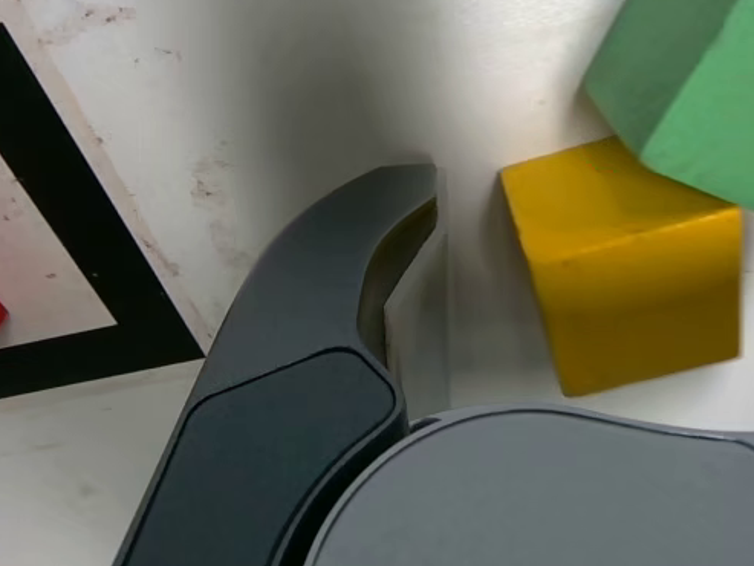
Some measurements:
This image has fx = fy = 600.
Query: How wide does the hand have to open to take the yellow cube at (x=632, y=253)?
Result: ~4.0 cm
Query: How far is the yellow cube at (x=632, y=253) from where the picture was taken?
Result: ~11.3 cm
